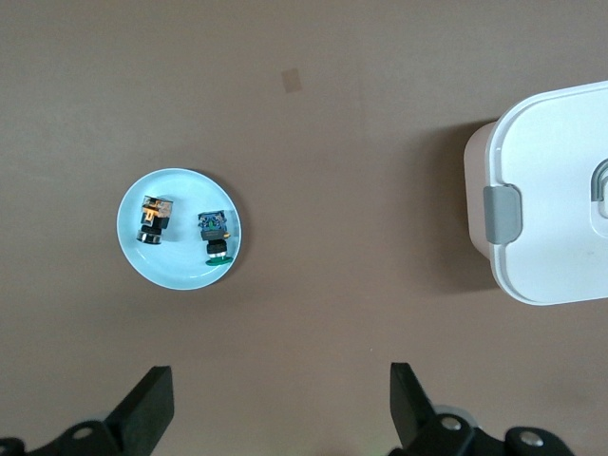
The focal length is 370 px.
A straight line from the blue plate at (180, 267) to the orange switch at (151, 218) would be 9 centimetres long.
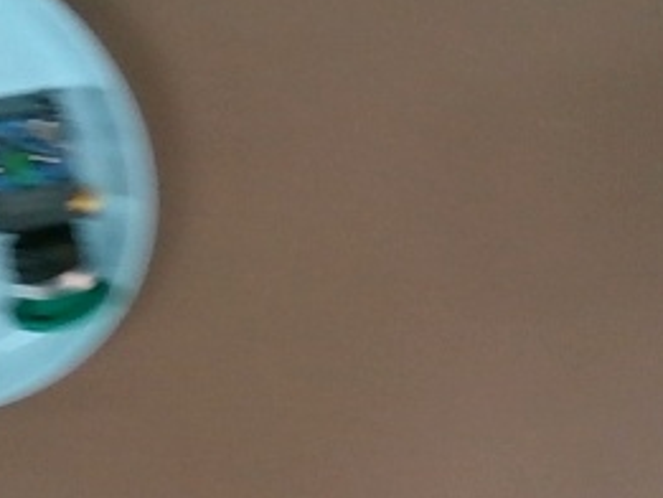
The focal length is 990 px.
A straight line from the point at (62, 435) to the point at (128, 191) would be 12 centimetres long.
